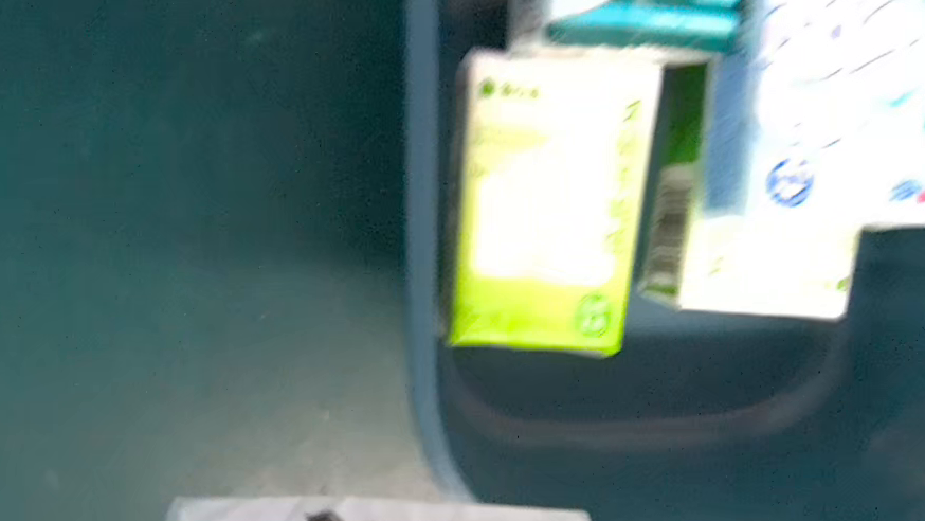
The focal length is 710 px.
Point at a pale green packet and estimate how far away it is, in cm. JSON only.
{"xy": [556, 112], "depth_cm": 19.1}
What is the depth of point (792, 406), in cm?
24.2
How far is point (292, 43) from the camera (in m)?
0.21
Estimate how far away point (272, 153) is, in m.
0.21
